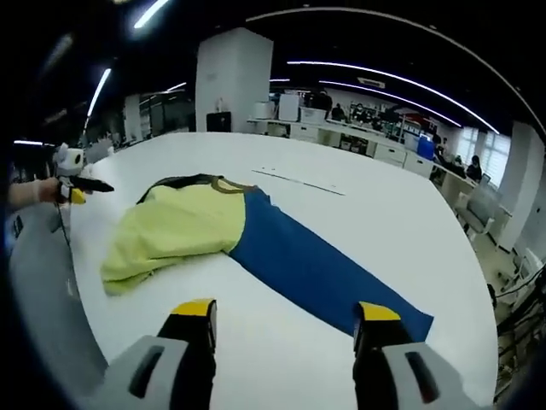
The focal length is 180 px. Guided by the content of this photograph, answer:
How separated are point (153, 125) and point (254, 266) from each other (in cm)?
612.8

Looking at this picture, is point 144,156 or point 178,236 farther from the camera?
point 144,156

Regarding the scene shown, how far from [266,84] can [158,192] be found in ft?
11.608

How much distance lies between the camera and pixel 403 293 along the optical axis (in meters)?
0.206

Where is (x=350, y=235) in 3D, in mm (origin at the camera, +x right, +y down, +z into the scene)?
(124, 29, 310)

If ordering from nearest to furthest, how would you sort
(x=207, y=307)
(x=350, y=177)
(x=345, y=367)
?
1. (x=207, y=307)
2. (x=345, y=367)
3. (x=350, y=177)

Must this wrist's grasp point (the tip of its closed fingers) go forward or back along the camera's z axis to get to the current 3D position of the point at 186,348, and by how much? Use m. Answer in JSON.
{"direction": "back", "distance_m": 0.073}

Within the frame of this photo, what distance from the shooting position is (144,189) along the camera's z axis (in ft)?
1.410

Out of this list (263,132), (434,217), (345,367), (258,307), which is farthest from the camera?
(263,132)

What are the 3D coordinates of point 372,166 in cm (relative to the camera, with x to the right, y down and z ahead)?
(39.9, -23.3, 69.9)

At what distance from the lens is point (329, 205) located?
0.397 metres

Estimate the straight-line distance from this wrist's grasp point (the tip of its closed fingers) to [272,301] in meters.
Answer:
0.092

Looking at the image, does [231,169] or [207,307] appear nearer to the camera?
[207,307]

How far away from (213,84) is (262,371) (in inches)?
134.18

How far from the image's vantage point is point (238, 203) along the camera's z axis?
1.193 feet

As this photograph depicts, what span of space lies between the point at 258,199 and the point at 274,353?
0.290 meters

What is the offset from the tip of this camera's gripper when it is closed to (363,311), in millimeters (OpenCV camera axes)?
(35, -3, -42)

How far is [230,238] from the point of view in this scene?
0.879ft

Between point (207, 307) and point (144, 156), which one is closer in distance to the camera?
point (207, 307)

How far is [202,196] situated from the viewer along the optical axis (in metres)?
0.379

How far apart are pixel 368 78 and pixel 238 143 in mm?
5580

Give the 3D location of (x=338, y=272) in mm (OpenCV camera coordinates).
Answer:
(80, 75, 239)

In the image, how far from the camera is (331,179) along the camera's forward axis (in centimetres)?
52.0

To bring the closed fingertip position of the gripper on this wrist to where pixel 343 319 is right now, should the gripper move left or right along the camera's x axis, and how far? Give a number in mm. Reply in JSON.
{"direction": "right", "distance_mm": 62}

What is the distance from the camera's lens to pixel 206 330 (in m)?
0.072

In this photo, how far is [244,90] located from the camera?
2.375 metres

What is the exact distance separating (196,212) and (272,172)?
0.281 meters
